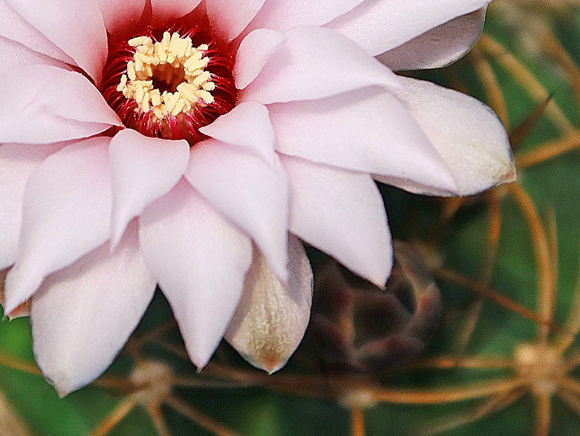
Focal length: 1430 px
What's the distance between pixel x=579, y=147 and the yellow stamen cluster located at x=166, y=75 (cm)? 4.3 centimetres
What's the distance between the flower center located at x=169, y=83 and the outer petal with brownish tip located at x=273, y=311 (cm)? 2.9 centimetres
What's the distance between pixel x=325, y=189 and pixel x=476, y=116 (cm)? 1.3 centimetres
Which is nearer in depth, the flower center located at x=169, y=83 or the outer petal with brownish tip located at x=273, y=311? the outer petal with brownish tip
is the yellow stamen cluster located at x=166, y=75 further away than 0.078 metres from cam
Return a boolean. true
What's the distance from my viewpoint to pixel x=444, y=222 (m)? 0.127 metres
